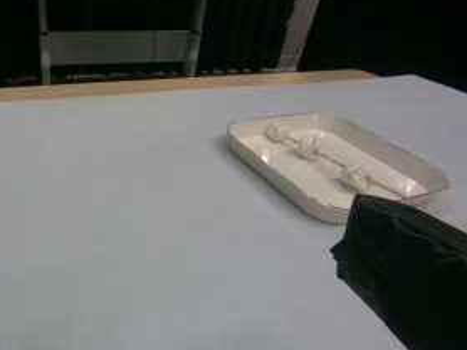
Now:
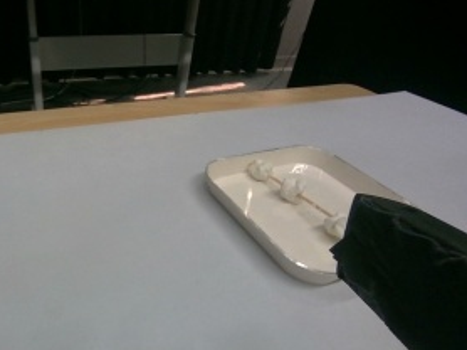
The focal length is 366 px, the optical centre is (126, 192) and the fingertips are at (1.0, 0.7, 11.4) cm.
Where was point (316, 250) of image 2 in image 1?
[334, 195]
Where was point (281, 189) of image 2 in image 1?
[298, 147]
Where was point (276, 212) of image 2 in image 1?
[295, 168]
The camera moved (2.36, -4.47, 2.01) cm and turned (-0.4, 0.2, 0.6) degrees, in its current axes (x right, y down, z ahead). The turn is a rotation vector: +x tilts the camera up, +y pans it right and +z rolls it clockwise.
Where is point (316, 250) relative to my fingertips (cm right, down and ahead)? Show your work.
Same point in image 1: (334, 195)
Lens distortion: small
With the camera's turn undone = (334, 195) rotated by (0.4, -0.2, -0.6) degrees = (332, 190)
Disparity in y = 190 − 250 = -60 px
Pixels from centre = 190 − 192 = -2 px
Depth = (focal length × move down − pixels from centre × move ahead) ÷ disparity = (366 × (-4.47) − (-2) × 2.01) ÷ (-60) = (-1636.02 − (-4.02)) ÷ (-60) = -1632 ÷ (-60) = 27.2 cm
Right of the camera = (x − centre x) × depth ÷ focal length = (316 − 126) × 27.2 ÷ 366 = 14.1 cm
Down from the camera = (y − centre y) × depth ÷ focal length = (250 − 192) × 27.2 ÷ 366 = 4.3 cm
Offset = (right, down, depth) − fingertips = (14.1, 4.3, 27.2) − (1.0, 0.7, 11.4) = (13.1, 3.6, 15.8) cm
If I closed now, would that point be between the fingertips? no
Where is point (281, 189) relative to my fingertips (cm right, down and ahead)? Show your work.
Same point in image 1: (298, 147)
Lens distortion: small
With the camera's turn undone = (298, 147) rotated by (0.4, -0.2, -0.6) degrees = (296, 143)
Disparity in y = 143 − 189 = -46 px
Pixels from centre = 143 − 192 = -49 px
Depth = (focal length × move down − pixels from centre × move ahead) ÷ disparity = (366 × (-4.47) − (-49) × 2.01) ÷ (-46) = (-1636.02 − (-98.49)) ÷ (-46) = -1537.53 ÷ (-46) = 33.4 cm
Right of the camera = (x − centre x) × depth ÷ focal length = (281 − 126) × 33.4 ÷ 366 = 14.1 cm
Down from the camera = (y − centre y) × depth ÷ focal length = (189 − 192) × 33.4 ÷ 366 = -0.3 cm
Offset = (right, down, depth) − fingertips = (14.1, -0.3, 33.4) − (1.0, 0.7, 11.4) = (13.1, -1.0, 22.0) cm
If I closed now, would that point be between the fingertips? no
